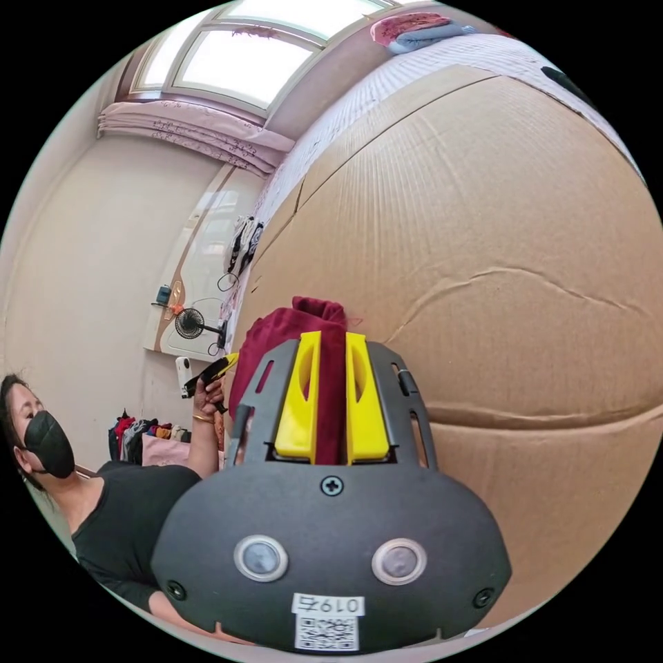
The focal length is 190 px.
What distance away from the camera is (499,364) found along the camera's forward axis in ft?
0.436

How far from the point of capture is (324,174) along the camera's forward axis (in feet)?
2.045

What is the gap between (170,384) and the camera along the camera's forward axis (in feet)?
5.285

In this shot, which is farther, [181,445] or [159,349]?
[159,349]

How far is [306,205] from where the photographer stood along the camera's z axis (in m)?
0.665

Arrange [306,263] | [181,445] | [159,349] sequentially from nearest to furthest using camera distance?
[306,263]
[181,445]
[159,349]

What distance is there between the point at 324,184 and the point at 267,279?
45.5 cm

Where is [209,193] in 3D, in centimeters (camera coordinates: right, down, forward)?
(-173.9, -200.7, 198.9)

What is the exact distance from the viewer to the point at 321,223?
19.80 inches

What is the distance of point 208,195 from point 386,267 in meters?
3.111

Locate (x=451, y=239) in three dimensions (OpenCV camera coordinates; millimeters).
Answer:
(146, -115, 193)

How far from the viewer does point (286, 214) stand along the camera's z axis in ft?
2.862

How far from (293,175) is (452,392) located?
6.031ft

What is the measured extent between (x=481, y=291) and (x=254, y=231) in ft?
5.826

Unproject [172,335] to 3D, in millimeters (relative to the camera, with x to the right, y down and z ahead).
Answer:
(-1625, 12, 1581)

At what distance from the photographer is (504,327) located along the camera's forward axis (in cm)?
13.5

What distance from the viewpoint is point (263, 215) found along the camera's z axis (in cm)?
165.4

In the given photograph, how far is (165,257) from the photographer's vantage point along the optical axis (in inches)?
65.32

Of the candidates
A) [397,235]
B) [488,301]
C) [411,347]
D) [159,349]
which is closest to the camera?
[488,301]

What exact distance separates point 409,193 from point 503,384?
0.311 meters

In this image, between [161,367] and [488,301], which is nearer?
[488,301]

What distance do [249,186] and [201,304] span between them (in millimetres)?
2040
